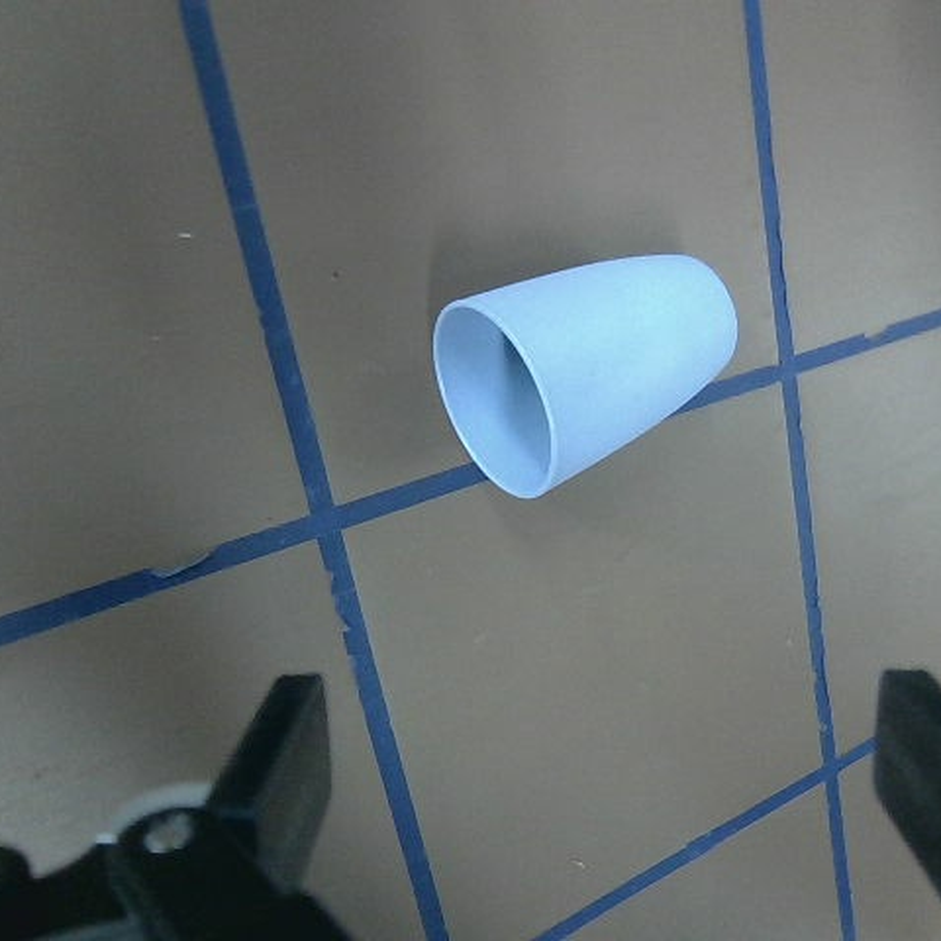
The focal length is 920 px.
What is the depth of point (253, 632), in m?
0.353
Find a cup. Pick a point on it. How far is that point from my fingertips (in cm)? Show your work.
Where the fingertips would meet: pixel (601, 690), depth ≈ 15.9 cm
Cup: pixel (561, 363), depth ≈ 30.6 cm
Forward = object depth - fingertip depth = 30.6 - 15.9 = 14.7 cm
Right of the fingertips ≈ -0.3 cm
Down from the fingertips ≈ -7.3 cm
Total distance = √(forward² + right² + down²) = √(14.7² + (-0.3)² + (-7.3)²) = 16.4 cm
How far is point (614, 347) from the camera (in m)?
0.322
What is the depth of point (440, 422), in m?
0.374
